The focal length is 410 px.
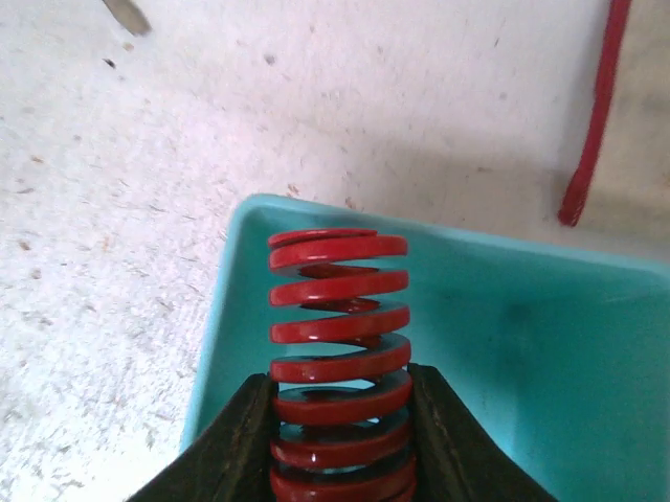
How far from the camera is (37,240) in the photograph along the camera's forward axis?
17.7 centimetres

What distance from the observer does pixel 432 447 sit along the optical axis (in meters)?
0.066

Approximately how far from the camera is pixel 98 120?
0.186 metres

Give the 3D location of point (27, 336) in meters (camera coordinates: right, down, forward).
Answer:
(-0.127, 0.036, 0.168)

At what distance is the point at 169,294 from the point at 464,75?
0.161 meters

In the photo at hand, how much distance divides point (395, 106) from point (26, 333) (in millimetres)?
185

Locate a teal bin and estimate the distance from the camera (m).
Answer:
[523,345], 0.155 m

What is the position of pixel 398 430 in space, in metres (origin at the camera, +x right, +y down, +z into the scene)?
(0.013, 0.036, 0.080)

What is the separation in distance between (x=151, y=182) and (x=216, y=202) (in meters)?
0.031

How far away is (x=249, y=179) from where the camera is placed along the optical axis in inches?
6.98

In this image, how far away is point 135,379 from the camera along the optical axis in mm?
163

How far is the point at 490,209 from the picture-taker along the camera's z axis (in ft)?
0.555

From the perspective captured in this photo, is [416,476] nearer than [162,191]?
Yes

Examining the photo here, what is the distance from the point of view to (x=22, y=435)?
16.1cm

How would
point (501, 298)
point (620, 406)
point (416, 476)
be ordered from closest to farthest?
point (416, 476)
point (620, 406)
point (501, 298)

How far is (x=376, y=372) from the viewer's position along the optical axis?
0.083m

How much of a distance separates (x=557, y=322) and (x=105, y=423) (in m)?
0.174

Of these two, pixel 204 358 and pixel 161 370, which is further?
pixel 161 370

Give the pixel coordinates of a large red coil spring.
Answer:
[337, 314]
